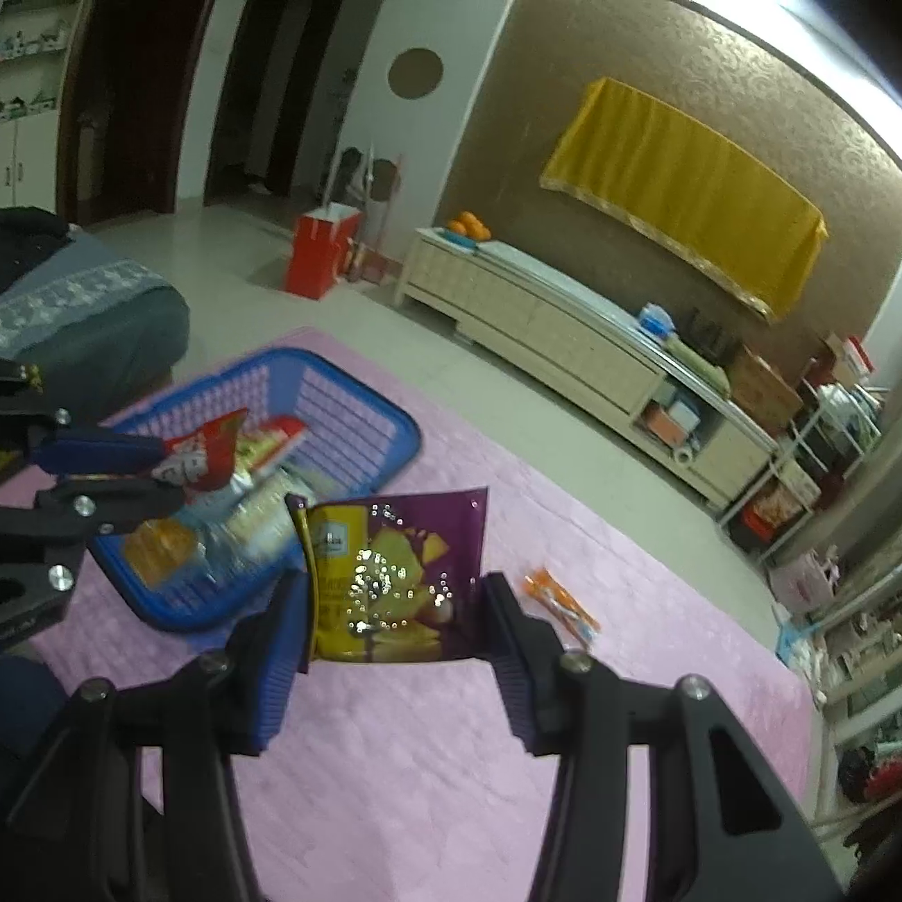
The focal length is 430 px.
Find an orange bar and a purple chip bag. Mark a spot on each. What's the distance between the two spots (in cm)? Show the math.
Orange bar: at (562, 601), depth ≈ 39.4 cm
Purple chip bag: at (399, 569), depth ≈ 11.9 cm
Gap in the image plane ≈ 19.9 cm
Depth gap = 39.4 - 11.9 = 27.5 cm
Straight-line distance = √(gap in the image plane² + depth gap²) = √(19.9² + 27.5²) = 33.9 cm
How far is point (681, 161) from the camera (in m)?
1.01
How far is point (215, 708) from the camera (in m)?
0.07
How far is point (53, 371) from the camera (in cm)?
50.3
